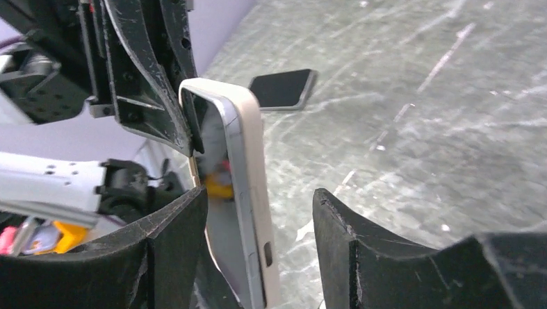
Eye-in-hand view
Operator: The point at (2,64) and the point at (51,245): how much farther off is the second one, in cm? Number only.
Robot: 47.7
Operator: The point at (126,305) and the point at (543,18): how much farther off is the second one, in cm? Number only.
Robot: 23.3
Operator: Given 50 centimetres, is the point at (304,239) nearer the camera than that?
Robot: Yes.
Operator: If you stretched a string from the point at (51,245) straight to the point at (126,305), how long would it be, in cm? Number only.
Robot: 89.9
